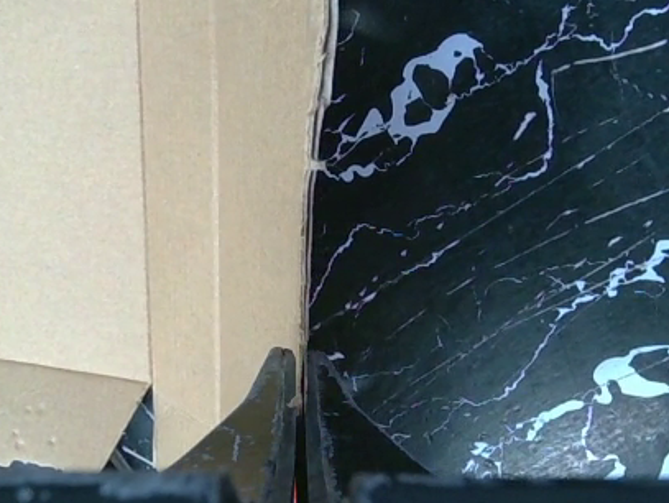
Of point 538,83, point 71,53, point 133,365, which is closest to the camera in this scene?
point 538,83

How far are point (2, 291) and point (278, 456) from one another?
0.25 meters

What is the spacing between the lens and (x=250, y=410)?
101 mm

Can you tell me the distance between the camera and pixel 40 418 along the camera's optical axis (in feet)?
0.97

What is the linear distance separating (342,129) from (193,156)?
0.06 m

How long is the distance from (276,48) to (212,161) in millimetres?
51

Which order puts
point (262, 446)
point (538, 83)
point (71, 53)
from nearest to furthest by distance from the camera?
1. point (262, 446)
2. point (538, 83)
3. point (71, 53)

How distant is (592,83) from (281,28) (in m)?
0.11

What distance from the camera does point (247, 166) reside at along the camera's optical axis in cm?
25.2

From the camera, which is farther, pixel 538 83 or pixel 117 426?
pixel 117 426

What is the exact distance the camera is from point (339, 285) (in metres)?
0.26

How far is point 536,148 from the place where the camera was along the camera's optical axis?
232 millimetres

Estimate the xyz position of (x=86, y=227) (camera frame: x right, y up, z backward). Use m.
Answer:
(-0.107, 0.010, -0.274)

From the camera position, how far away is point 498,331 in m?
0.25

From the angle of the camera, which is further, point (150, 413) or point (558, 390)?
point (150, 413)

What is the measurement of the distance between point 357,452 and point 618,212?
178 mm

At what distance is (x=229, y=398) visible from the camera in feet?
0.90

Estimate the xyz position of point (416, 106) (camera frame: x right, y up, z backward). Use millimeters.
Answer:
(30, 53, -238)

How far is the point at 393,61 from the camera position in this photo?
23.7 cm

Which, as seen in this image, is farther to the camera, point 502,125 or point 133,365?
point 133,365

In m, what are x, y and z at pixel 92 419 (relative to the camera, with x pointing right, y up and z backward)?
(-0.112, -0.078, -0.291)

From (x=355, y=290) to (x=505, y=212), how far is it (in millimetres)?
64

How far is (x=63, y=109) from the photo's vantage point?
266 millimetres
